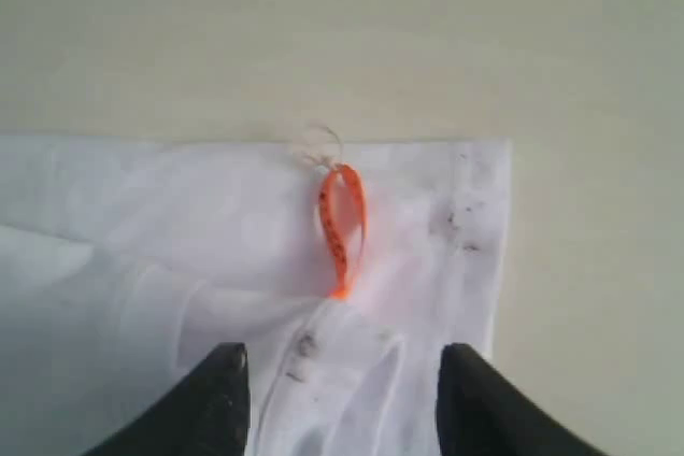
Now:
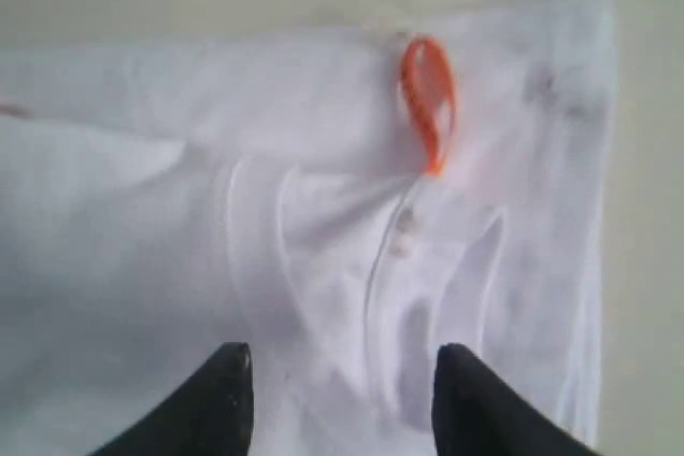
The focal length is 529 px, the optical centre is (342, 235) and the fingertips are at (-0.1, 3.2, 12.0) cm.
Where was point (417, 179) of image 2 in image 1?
[322, 302]
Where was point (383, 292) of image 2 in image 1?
[277, 418]
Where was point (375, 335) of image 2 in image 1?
out of view
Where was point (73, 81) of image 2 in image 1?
out of view
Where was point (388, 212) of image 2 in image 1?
[290, 333]
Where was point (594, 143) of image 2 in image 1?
[489, 276]
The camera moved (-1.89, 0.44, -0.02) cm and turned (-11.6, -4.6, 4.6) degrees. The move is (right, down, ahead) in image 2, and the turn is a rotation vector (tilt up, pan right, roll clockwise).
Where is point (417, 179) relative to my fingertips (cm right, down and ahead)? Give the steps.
In image 1: (322, 302)
Lens distortion: small
With the camera's turn undone = (322, 302) rotated by (11.6, 4.6, -4.6) degrees = (366, 194)
Shift in x = 366 - 417 = -51 px
Pixels from centre = 366 - 342 = 24 px
Depth = (focal length × move right - pixels from centre × move ahead) / shift = (529 × (-1.89) - 24 × (-0.02)) / (-51) = (-999.81 - (-0.48)) / (-51) = -999.33 / (-51) = 19.6 cm
Right of the camera = (x - centre x) × depth / focal length = (417 - 342) × 19.6 / 529 = 2.8 cm
Down from the camera = (y - centre y) × depth / focal length = (179 - 235) × 19.6 / 529 = -2.1 cm
Offset = (right, down, depth) - fingertips = (2.8, -2.1, 19.6) - (-0.1, 3.2, 12.0) = (2.9, -5.3, 7.6) cm
Is that point where the fingertips would close? no
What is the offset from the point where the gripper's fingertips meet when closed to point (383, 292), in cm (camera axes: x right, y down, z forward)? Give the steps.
In image 1: (277, 418)
Lens distortion: small
With the camera's turn undone = (277, 418) rotated by (11.6, 4.6, -4.6) degrees = (332, 307)
Shift in x = 332 - 383 = -51 px
Pixels from centre = 332 - 342 = -10 px
Depth = (focal length × move right - pixels from centre × move ahead) / shift = (529 × (-1.89) - (-10) × (-0.02)) / (-51) = (-999.81 - 0.2) / (-51) = -1000.01 / (-51) = 19.6 cm
Right of the camera = (x - centre x) × depth / focal length = (383 - 342) × 19.6 / 529 = 1.5 cm
Down from the camera = (y - centre y) × depth / focal length = (292 - 235) × 19.6 / 529 = 2.1 cm
Offset = (right, down, depth) - fingertips = (1.5, 2.1, 19.6) - (-0.1, 3.2, 12.0) = (1.6, -1.1, 7.6) cm
Is that point where the fingertips would close? no
